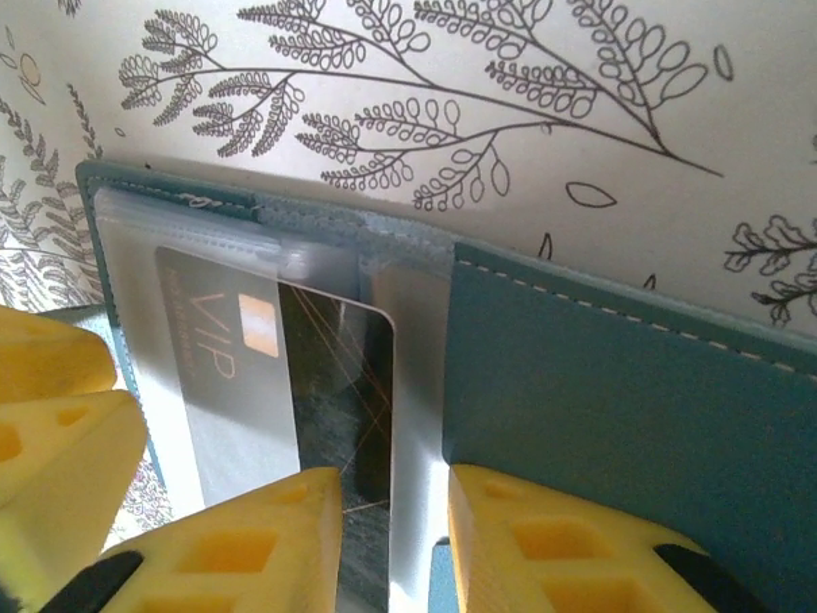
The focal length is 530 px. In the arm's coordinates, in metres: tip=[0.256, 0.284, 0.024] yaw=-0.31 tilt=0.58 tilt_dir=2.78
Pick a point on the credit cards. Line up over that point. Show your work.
Credit cards: pixel (336, 370)
Spot straight below the gripper: (403, 479)
Error right in the image ≈ -0.014 m
Error up in the image ≈ 0.020 m
Image right, in the arm's axes = (cos(yaw), sin(yaw)) = (cos(-0.31), sin(-0.31)) = (0.952, -0.305)
Image up, in the arm's axes = (-sin(yaw), cos(yaw)) = (0.305, 0.952)
Move = error right × image right + error up × image up = -0.014 × (0.952, -0.305) + 0.020 × (0.305, 0.952) = (-0.007, 0.023) m
New position = tip + move = (0.256, 0.284) + (-0.007, 0.023) = (0.249, 0.307) m
Distance to move = √((-0.007)² + 0.023²) = 0.024 m
Lined up already (within 0.02 m)? 0.024 ≥ 0.02, so no
